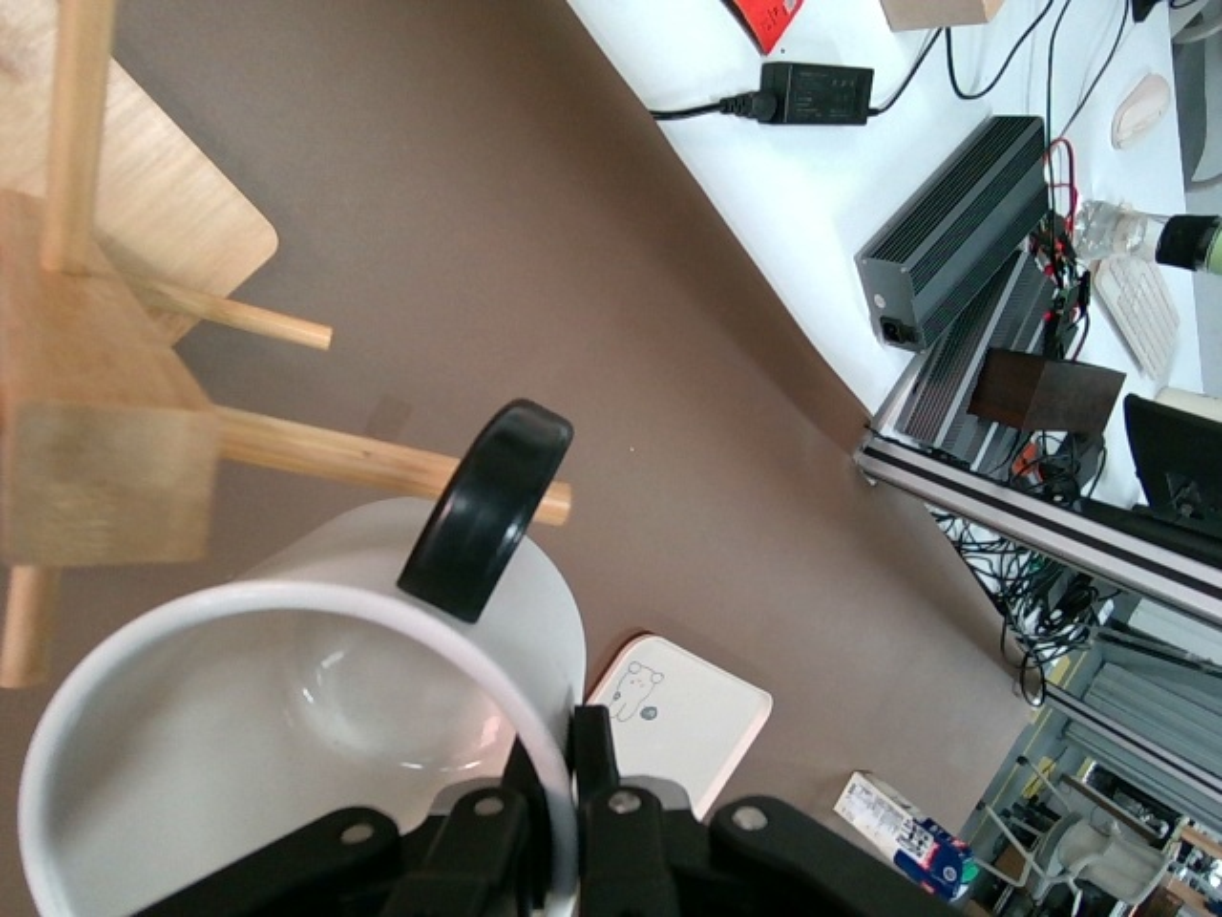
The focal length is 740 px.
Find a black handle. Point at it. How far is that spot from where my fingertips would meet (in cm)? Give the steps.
Where the fingertips would meet: pixel (570, 746), depth ≈ 16.4 cm
Black handle: pixel (487, 509), depth ≈ 13.9 cm
Ahead = object depth − fingertip depth = 13.9 − 16.4 = -2.5 cm
Right of the fingertips ≈ -1.4 cm
Down from the fingertips ≈ -5.4 cm
Straight-line distance = √(ahead² + right² + down²) = √((-2.5)² + (-1.4)² + (-5.4)²) = 6.1 cm
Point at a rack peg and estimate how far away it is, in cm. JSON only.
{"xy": [365, 459], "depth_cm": 19.7}
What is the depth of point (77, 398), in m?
0.137
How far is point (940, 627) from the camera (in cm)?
118.9
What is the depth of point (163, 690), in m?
0.153
